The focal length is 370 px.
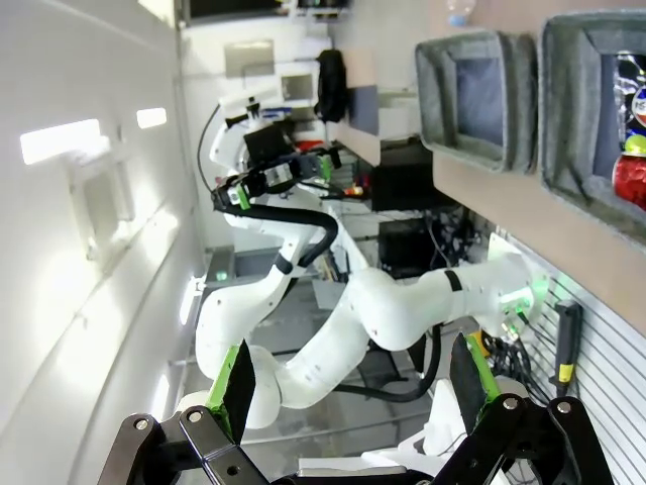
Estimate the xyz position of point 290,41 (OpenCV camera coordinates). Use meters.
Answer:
(-0.500, -3.402, 5.375)

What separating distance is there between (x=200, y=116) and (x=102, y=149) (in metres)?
3.382

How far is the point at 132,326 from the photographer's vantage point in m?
2.778

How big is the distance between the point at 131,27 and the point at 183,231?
2.731 metres

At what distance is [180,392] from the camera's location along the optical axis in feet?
10.343

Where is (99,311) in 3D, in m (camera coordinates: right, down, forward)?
(-1.558, 0.425, 2.269)

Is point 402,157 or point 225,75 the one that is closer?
point 402,157

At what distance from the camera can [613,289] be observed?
0.366 m

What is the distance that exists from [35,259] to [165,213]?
2528 mm

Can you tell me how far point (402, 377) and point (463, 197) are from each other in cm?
204.7

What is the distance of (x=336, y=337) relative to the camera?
760mm

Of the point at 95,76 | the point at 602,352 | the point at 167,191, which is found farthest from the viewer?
the point at 167,191

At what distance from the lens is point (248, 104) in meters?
0.474

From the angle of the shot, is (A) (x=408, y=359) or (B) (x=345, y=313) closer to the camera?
(B) (x=345, y=313)

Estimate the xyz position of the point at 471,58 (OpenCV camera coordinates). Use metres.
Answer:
(0.285, -0.364, 0.595)

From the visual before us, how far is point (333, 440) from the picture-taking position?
9.404 ft

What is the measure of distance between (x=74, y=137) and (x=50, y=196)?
22.23 inches

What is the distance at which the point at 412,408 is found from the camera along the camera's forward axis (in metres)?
3.035

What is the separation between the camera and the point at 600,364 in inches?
20.65

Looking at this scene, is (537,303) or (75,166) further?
(75,166)

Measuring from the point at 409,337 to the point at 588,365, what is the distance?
1.217 feet

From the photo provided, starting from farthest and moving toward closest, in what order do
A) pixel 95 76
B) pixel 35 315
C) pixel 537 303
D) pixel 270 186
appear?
pixel 95 76 → pixel 35 315 → pixel 537 303 → pixel 270 186

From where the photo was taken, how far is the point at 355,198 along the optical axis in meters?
1.836
